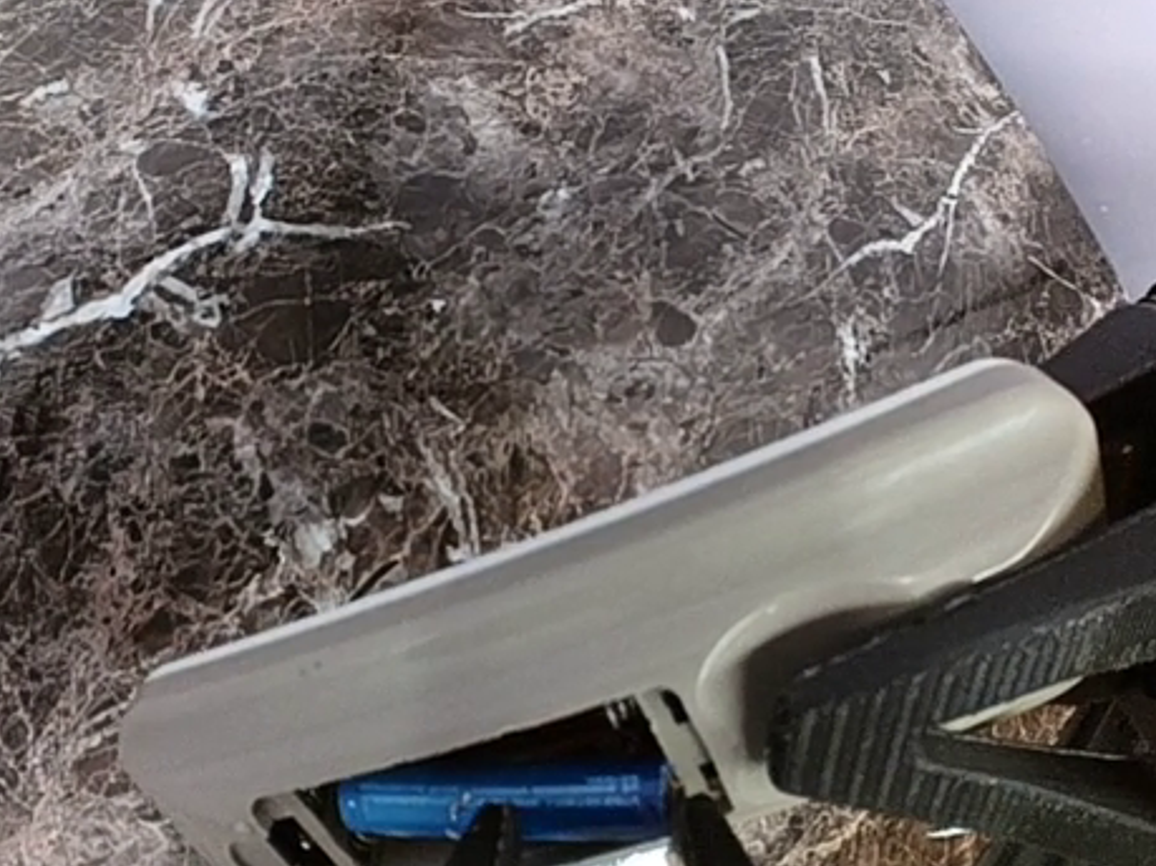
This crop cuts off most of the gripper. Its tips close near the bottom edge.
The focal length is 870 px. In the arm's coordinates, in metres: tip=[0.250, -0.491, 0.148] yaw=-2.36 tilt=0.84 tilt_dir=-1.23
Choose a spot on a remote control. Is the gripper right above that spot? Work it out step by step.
Remote control: at (623, 602)
Spot straight below the gripper: (596, 833)
Gap right in the picture ≈ -0.004 m
Gap up in the picture ≈ 0.028 m
Picture right, in the arm's axes = (cos(yaw), sin(yaw)) = (cos(-2.36), sin(-2.36)) = (-0.710, -0.704)
Picture up, in the arm's axes = (-sin(yaw), cos(yaw)) = (0.704, -0.710)
Move = gap right · picture right + gap up · picture up = -0.004 · (-0.710, -0.704) + 0.028 · (0.704, -0.710) = (0.023, -0.017) m
Target = tip + move = (0.250, -0.491) + (0.023, -0.017) = (0.273, -0.508) m
Distance to move = √(0.023² + (-0.017)²) = 0.029 m
Lined up (within 0.02 m)? 0.029 ≥ 0.02, so no
